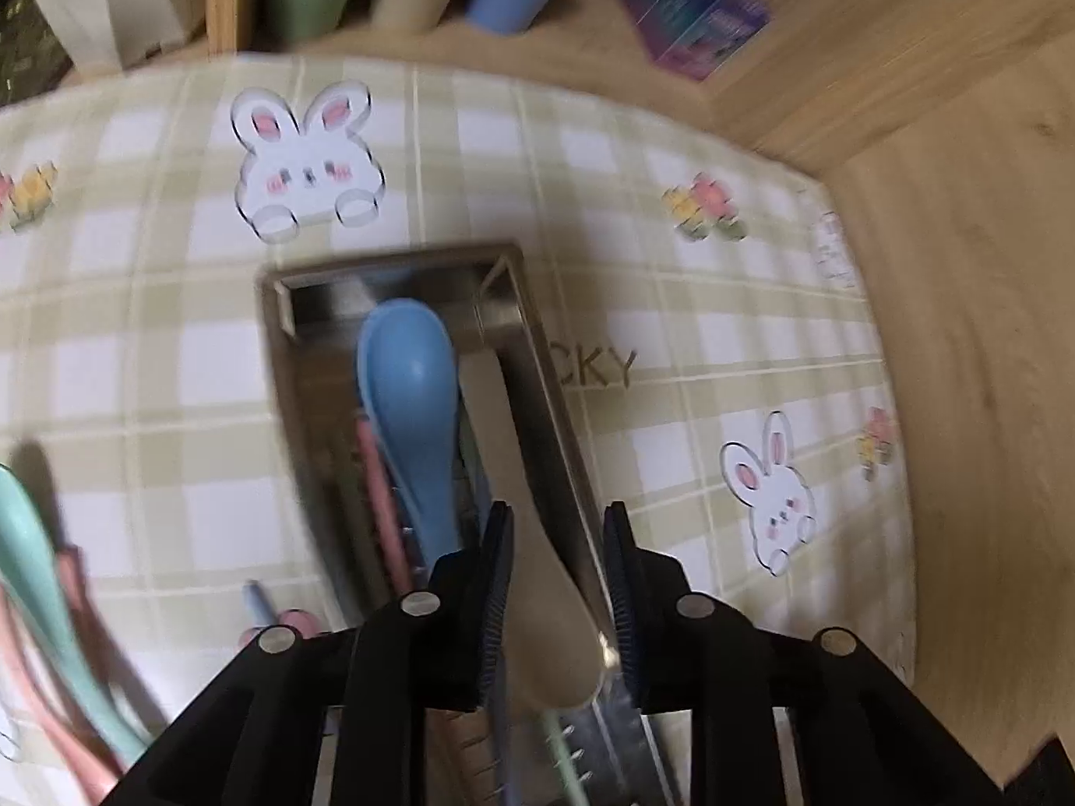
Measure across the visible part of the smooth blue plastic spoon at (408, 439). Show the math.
Real size ≈ 3.1 cm
Edges: (377, 445), (458, 430)
Size in pixels = √((458 - 377)² + (445 - 430)²) = 82 px
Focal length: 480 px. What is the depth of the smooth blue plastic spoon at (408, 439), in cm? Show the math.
Depth = focal length · real size / size in pixels = 480 · 3.1 / 82 = 18.1 cm
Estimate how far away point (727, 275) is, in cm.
29.6
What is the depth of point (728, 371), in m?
0.273
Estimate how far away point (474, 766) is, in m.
0.155
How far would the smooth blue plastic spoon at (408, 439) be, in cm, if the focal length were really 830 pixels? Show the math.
Depth = focal length · real size / size in pixels = 830 · 3.1 / 82 = 31.4 cm
